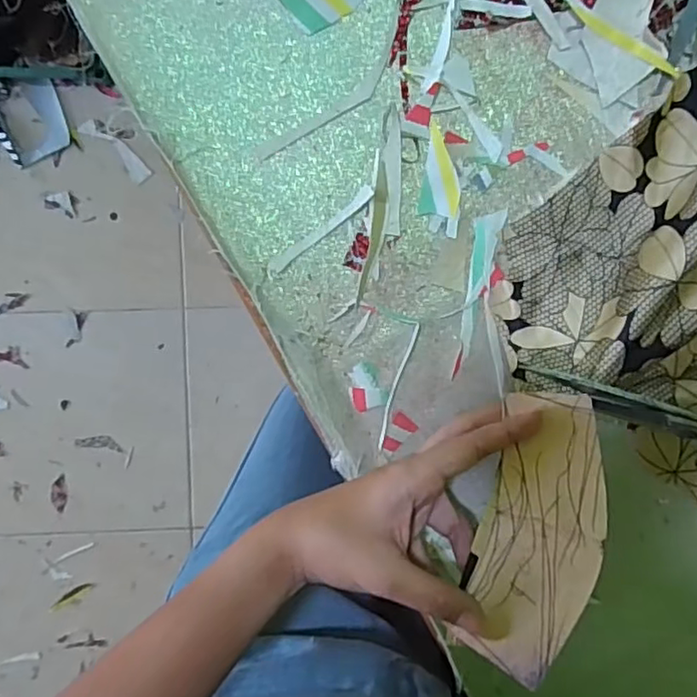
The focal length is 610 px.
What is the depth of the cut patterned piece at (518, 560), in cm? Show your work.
Edge pixels: (575, 395), (506, 674)
Actual size ≈ 14.5 cm
Size in pixels = √((575 − 506)² + (674 − 395)²) = 287 px
Depth = focal length × actual size ÷ size in pixels = 610 × 14.5 ÷ 287 = 30.8 cm
